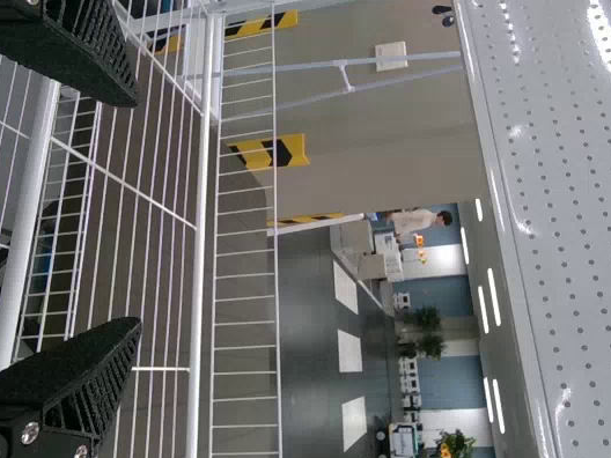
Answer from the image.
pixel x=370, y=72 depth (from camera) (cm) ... 176.0
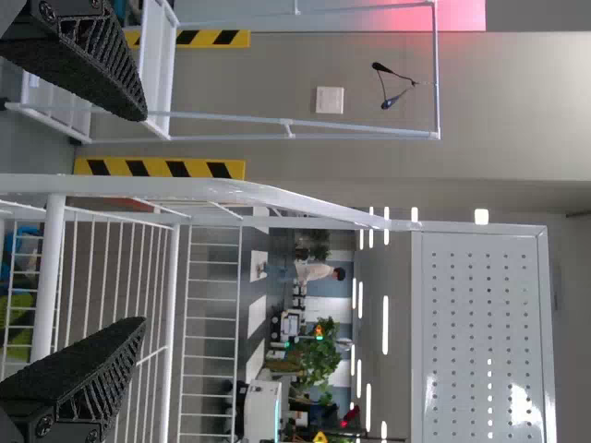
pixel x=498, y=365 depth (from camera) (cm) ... 48.8
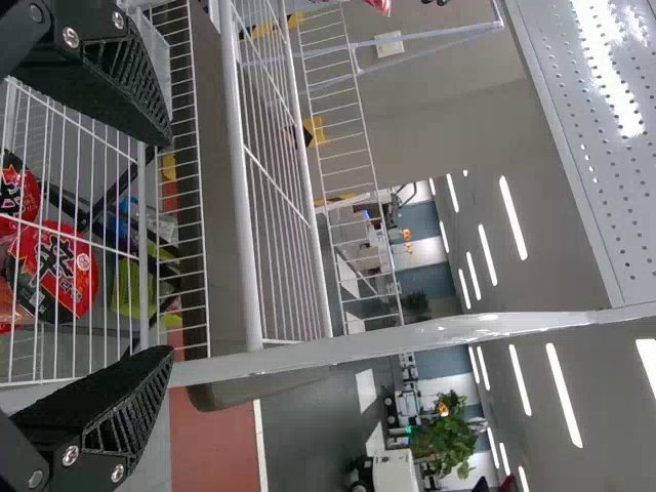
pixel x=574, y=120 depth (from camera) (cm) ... 53.7
